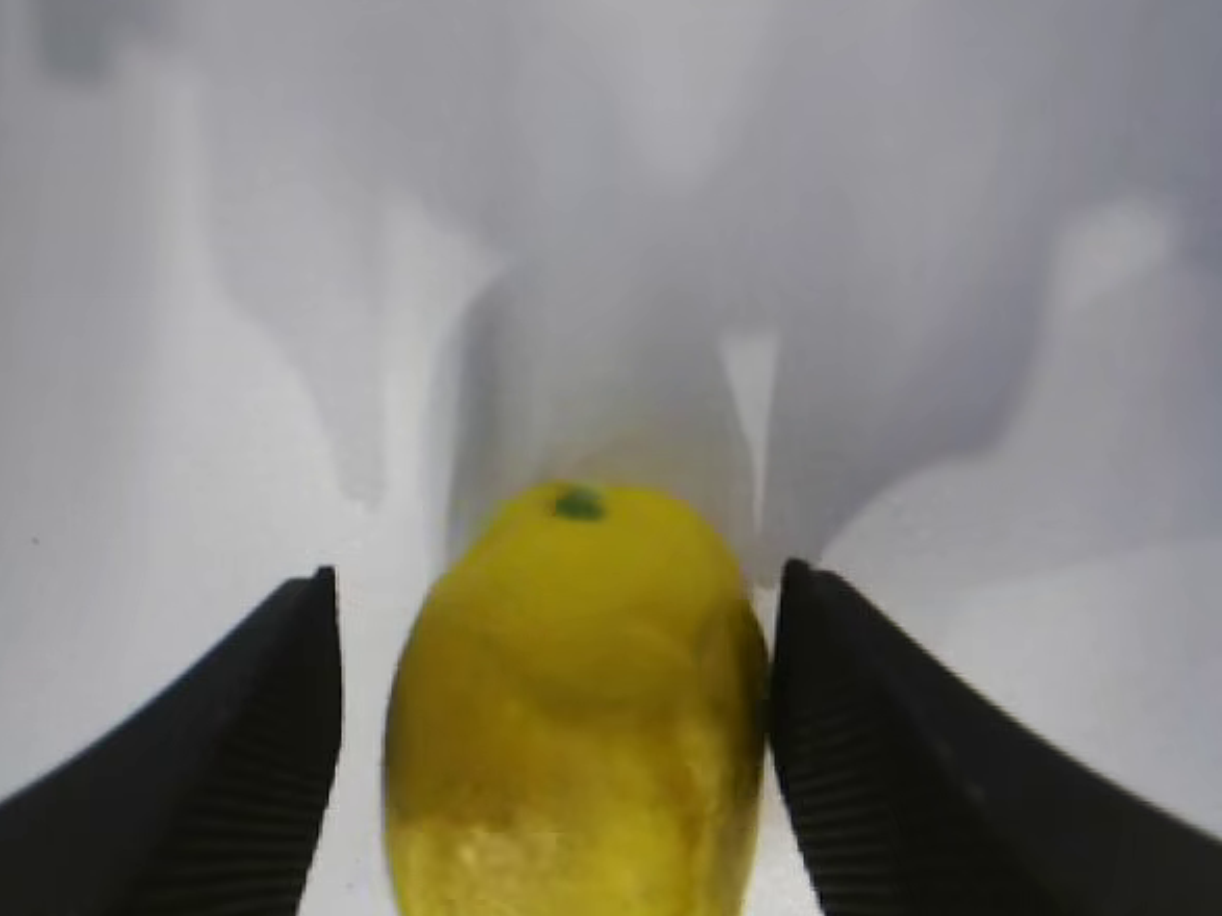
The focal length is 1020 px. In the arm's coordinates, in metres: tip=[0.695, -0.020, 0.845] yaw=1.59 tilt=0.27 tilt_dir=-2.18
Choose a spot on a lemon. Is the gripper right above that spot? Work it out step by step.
Lemon: at (577, 740)
Where the gripper would land: (551, 642)
Offset right in the image: about 0.007 m
Offset up in the image: about 0.001 m
Image right, in the arm's axes = (cos(yaw), sin(yaw)) = (cos(1.59), sin(1.59)) = (-0.019, 1.000)
Image up, in the arm's axes = (-sin(yaw), cos(yaw)) = (-1.000, -0.019)
Move = offset right * image right + offset up * image up = 0.007 * (-0.019, 1.000) + 0.001 * (-1.000, -0.019) = (-0.001, 0.007) m
New position = tip + move = (0.695, -0.020) + (-0.001, 0.007) = (0.694, -0.013) m
Distance to move = sqrt((-0.001)^2 + 0.007^2) = 0.007 m
Lined up (within 0.02 m)? 0.007 < 0.02, so yes
